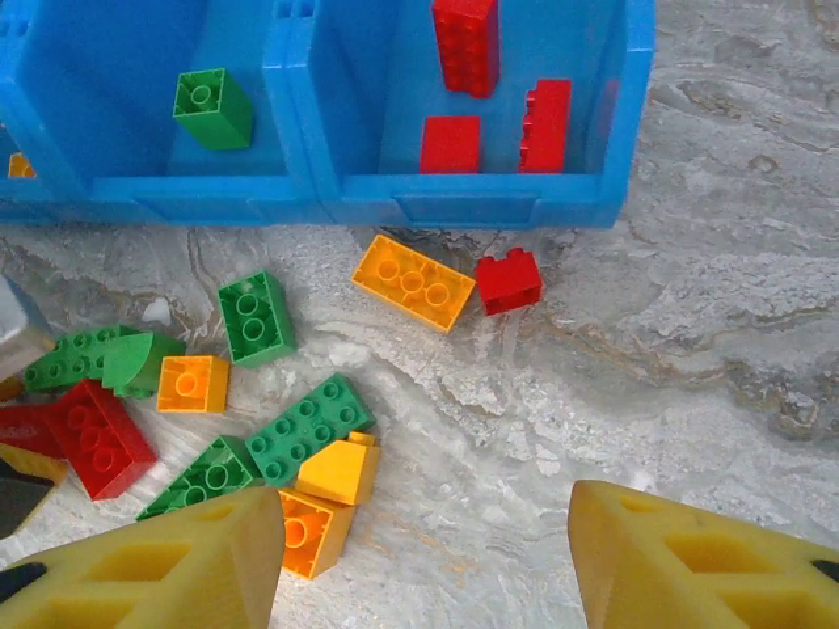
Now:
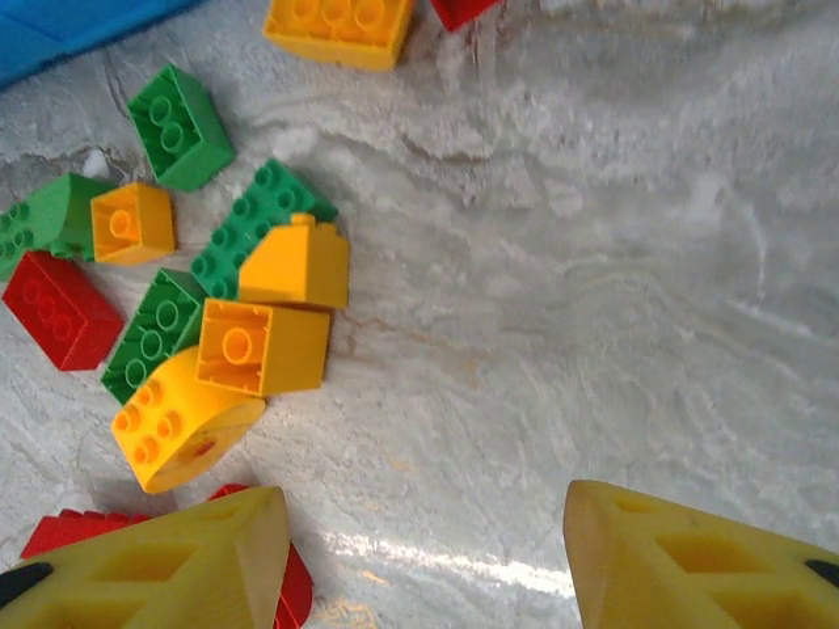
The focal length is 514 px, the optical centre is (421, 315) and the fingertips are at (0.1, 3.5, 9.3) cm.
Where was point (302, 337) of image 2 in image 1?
[340, 528]
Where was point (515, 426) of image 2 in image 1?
[487, 624]
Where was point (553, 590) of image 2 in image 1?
out of view
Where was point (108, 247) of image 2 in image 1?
[169, 399]
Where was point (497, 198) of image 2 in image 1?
[500, 447]
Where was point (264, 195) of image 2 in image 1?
[326, 403]
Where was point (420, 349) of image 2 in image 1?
[423, 547]
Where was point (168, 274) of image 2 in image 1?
[226, 442]
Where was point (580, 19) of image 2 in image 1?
[576, 338]
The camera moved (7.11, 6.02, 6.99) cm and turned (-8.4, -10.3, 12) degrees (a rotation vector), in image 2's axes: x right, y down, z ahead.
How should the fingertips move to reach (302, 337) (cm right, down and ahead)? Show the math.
Same point in image 1: (340, 528)
Lens distortion: small
Corrected for the turn = (340, 528) rotated by (8.4, 10.3, -12) degrees = (470, 446)
Parallax in x = 470 - 302 = 168 px
Pixels from centre = 470 - 421 = 49 px
Depth = (focal length · move right - pixels from centre · move ahead) / parallax = (514 · 7.11 - 49 · 6.99) / 168 = (3654.54 - 342.51) / 168 = 3312.03 / 168 = 19.7 cm
Right of the camera = (x - centre x) · depth / focal length = (302 - 421) · 19.7 / 514 = -4.6 cm
Down from the camera = (y - centre y) · depth / focal length = (337 - 315) · 19.7 / 514 = 0.8 cm
Offset = (right, down, depth) - fingertips = (-4.6, 0.8, 19.7) - (0.1, 3.5, 9.3) = (-4.7, -2.7, 10.4) cm
If I closed now, would that point be between the fingertips? no
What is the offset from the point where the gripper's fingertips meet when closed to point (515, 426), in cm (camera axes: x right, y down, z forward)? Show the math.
Same point in image 1: (487, 624)
Lens distortion: small
Corrected for the turn = (487, 624) rotated by (8.4, 10.3, -12) degrees = (630, 513)
Parallax in x = 630 - 515 = 115 px
Pixels from centre = 630 - 421 = 209 px
Depth = (focal length · move right - pixels from centre · move ahead) / parallax = (514 · 7.11 - 209 · 6.99) / 115 = (3654.54 - 1460.91) / 115 = 2193.63 / 115 = 19.1 cm
Right of the camera = (x - centre x) · depth / focal length = (515 - 421) · 19.1 / 514 = 3.5 cm
Down from the camera = (y - centre y) · depth / focal length = (426 - 315) · 19.1 / 514 = 4.1 cm
Offset = (right, down, depth) - fingertips = (3.5, 4.1, 19.1) - (0.1, 3.5, 9.3) = (3.4, 0.6, 9.8) cm
If I closed now, would that point be between the fingertips? no
